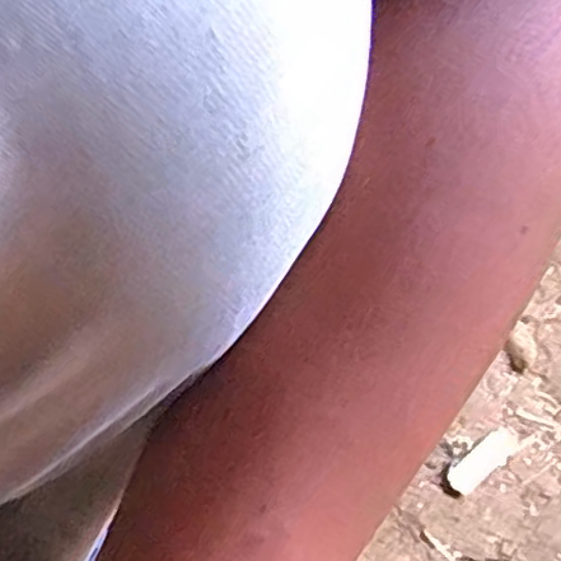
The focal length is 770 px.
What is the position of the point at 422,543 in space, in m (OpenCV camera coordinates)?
(0.098, 0.182, 0.527)

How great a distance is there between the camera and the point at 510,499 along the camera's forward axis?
0.554 m

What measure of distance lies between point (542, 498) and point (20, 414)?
504 mm

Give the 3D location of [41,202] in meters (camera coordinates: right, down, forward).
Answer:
(-0.028, -0.009, 0.090)

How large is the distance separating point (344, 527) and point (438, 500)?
1.334ft

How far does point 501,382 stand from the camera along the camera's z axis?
61.3 centimetres

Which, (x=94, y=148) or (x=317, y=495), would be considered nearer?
(x=94, y=148)

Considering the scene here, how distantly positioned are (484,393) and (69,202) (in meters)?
0.553

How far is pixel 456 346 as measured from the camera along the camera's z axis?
16.2 cm

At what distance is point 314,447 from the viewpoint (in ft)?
0.522

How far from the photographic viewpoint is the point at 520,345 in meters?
0.638

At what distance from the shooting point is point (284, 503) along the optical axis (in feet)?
0.524

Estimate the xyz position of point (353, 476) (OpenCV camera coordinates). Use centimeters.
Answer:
(1.5, 4.2, 16.3)

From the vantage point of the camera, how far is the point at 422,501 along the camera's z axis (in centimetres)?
54.6

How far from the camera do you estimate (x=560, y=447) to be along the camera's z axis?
23.02 inches

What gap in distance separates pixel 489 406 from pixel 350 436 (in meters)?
0.464

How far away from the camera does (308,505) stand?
160 millimetres

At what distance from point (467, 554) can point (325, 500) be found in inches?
16.02

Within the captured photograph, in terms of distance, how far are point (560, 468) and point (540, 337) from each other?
0.117 meters
